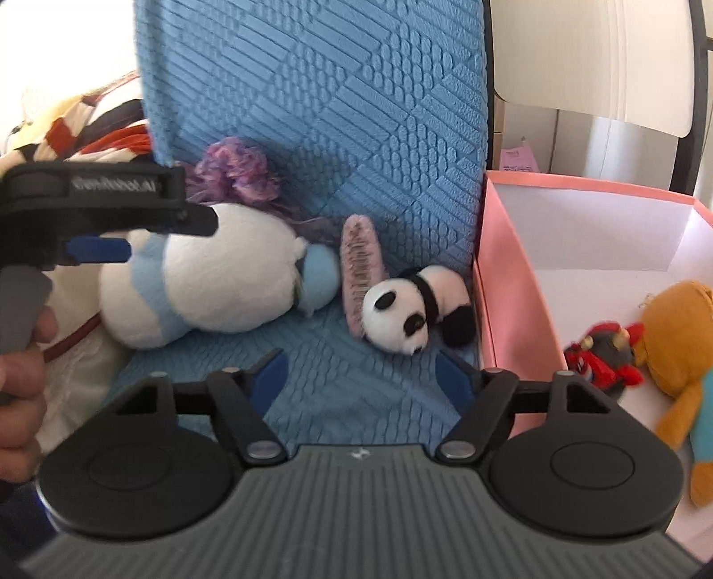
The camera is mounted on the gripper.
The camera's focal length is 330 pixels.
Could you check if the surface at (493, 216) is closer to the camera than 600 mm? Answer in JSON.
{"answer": true}
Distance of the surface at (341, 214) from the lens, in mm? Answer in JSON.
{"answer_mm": 321}
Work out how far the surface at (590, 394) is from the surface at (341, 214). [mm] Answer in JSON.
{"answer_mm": 285}
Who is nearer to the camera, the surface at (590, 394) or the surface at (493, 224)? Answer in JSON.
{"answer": "surface at (590, 394)"}
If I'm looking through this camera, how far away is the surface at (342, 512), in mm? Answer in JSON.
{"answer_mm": 46}
